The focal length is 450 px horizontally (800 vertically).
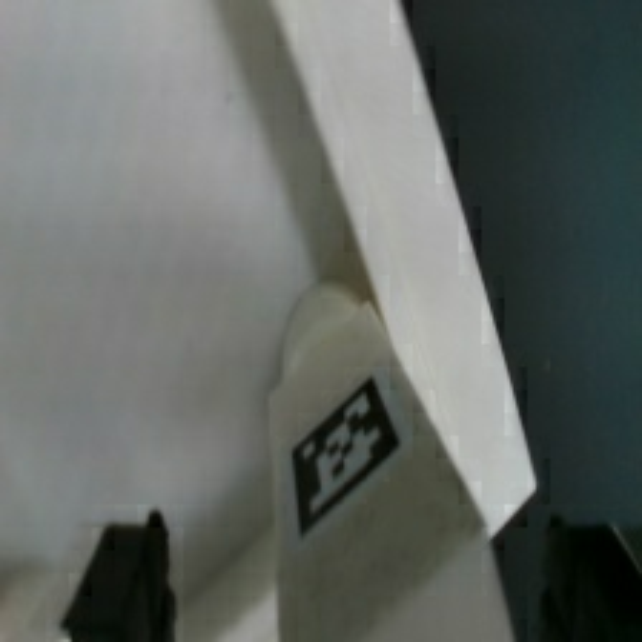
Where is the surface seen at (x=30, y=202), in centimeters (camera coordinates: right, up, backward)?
(-8.9, 1.9, -13.7)

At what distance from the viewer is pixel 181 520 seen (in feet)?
0.516

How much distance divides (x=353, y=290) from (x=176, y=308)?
2.25 inches

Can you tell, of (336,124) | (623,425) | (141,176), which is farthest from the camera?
(623,425)

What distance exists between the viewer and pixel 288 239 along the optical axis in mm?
145

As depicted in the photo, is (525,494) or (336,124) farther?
(525,494)

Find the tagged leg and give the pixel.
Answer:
[345, 437]

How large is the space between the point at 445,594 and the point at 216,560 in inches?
4.58

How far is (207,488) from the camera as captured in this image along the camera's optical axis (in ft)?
0.513

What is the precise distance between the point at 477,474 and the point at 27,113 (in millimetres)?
146

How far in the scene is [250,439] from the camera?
0.155 metres

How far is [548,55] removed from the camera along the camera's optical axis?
0.149 meters

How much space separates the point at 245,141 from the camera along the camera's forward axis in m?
0.140

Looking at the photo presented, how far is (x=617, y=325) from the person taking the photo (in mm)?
165

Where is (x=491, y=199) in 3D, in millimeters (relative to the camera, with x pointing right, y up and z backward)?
(56, 22, -154)

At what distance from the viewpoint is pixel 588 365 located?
0.546 feet

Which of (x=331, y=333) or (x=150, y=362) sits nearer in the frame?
(x=331, y=333)

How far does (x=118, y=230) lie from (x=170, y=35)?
3.7cm
